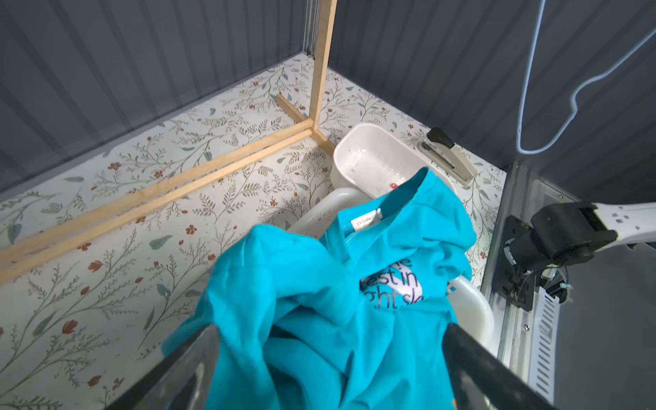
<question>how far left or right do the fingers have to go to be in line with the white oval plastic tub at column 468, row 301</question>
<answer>186 mm to the right</answer>
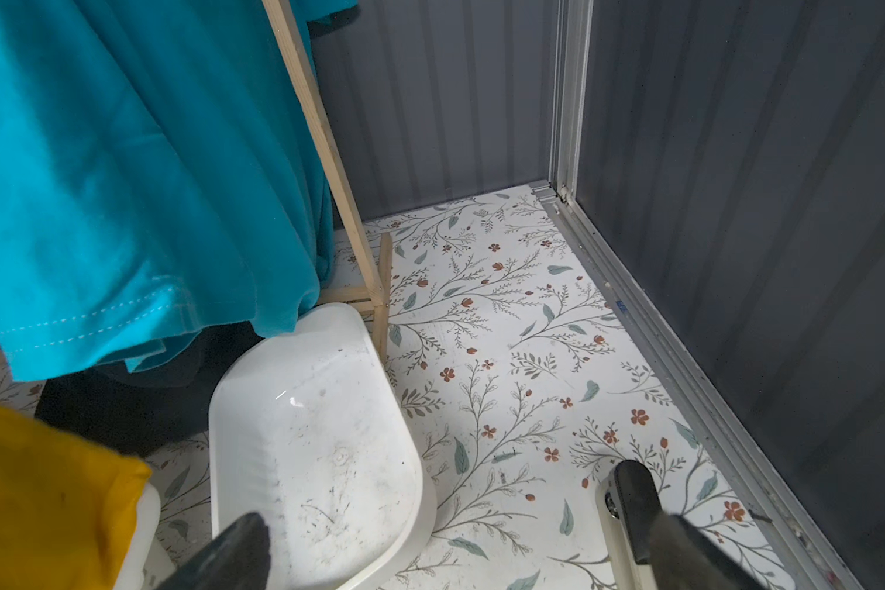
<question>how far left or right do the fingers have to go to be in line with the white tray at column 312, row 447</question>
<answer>155 mm to the left</answer>
